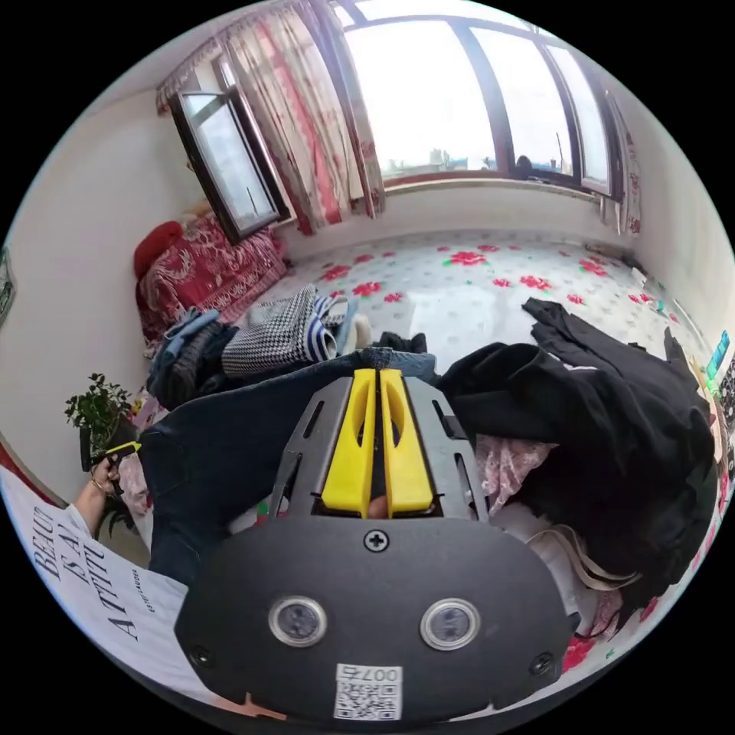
* **the spot at pixel (406,503) camera distance:** 5.8 cm.
* **Euclidean the spot at pixel (195,238)–the spot at pixel (319,529):** 158.0 cm.
* **depth to the spot at pixel (398,491):** 6.1 cm.
* **camera proximity the spot at pixel (195,238) vs the spot at pixel (319,529):** The spot at pixel (319,529).
* **the spot at pixel (438,475) range from camera:** 6.4 cm.
* **estimated 3D distance, the spot at pixel (406,503) to the spot at pixel (359,338):** 49.8 cm.
* **more distant: the spot at pixel (359,338) or the spot at pixel (315,341):** The spot at pixel (359,338).
